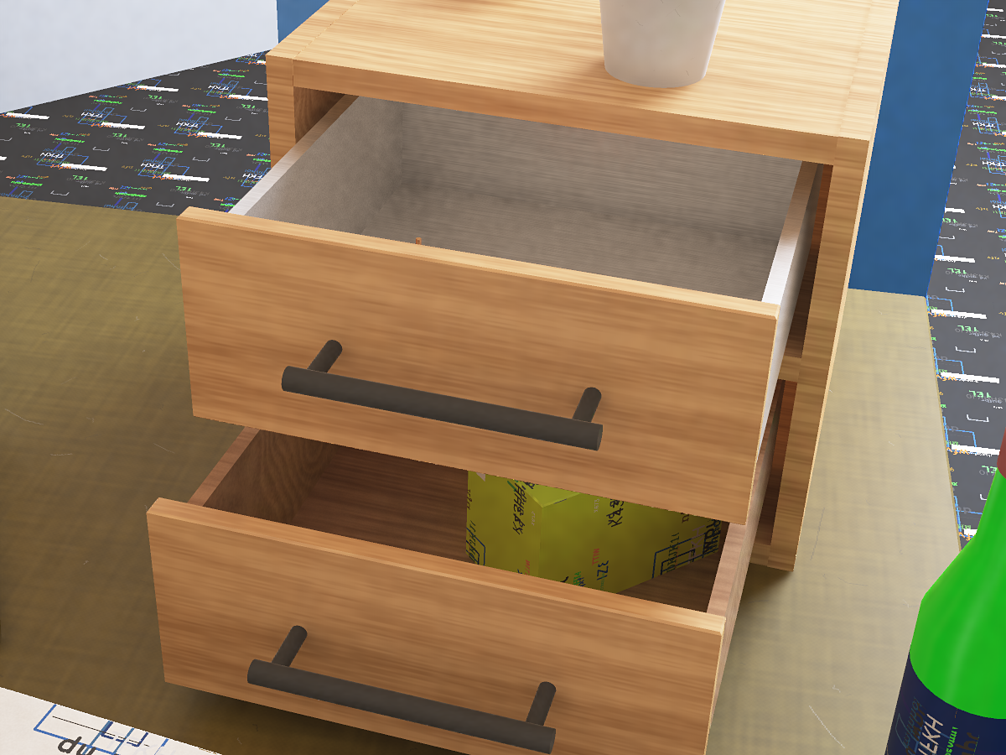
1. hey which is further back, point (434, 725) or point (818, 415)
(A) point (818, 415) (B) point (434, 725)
A
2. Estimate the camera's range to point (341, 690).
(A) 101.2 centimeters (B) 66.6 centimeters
B
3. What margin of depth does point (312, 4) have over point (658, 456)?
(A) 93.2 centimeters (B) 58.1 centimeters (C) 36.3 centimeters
A
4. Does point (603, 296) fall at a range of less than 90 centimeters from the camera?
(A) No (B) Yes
B
